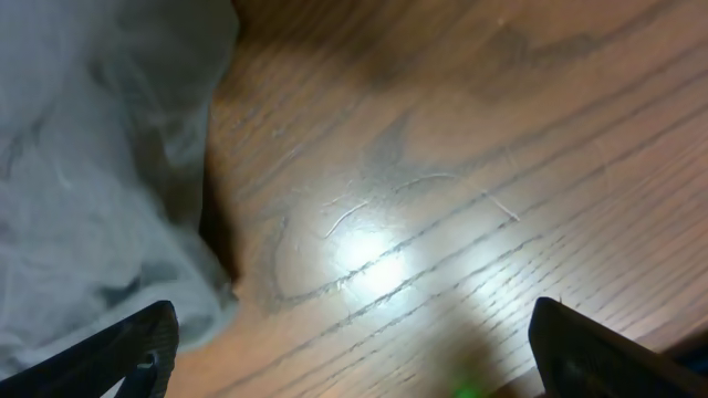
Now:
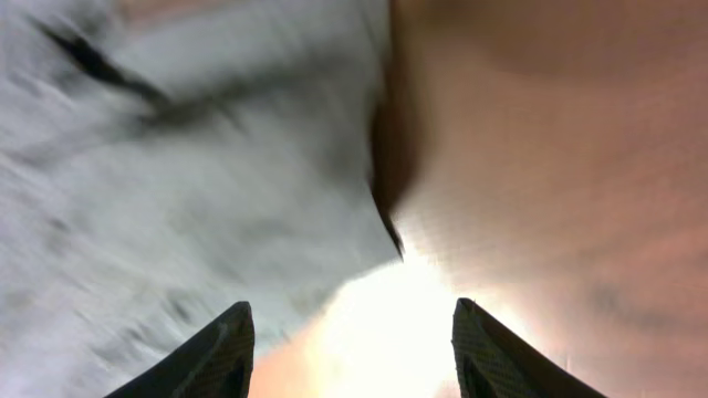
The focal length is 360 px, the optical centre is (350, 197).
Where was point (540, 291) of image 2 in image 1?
[444, 95]
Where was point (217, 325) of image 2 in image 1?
on the gripper
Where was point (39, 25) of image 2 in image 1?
out of view
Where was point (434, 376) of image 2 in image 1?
[381, 262]
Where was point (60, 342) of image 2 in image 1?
out of view
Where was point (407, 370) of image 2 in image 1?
[350, 270]
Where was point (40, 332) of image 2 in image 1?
out of view
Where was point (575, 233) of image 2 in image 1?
[449, 0]
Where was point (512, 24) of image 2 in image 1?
out of view
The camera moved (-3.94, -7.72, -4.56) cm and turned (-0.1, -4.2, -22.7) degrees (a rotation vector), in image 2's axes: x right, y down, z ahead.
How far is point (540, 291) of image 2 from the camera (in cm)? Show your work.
Match in image 1: (444, 95)
Lens distortion: small
Corrected for the turn = (444, 95) rotated by (0.1, 4.2, 22.7) degrees = (506, 142)
Parallax in y = 142 - 291 = -149 px
Pixels from centre = 142 - 197 = -55 px
Depth = (focal length · move down - pixels from centre · move ahead) / parallax = (360 · (-7.72) - (-55) · (-4.56)) / (-149) = (-2779.2 - 250.8) / (-149) = -3030 / (-149) = 20.3 cm
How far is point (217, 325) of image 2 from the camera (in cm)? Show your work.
Match in image 1: it moves with the camera, so can't triangulate
Estimated depth ≈ 7.7 cm
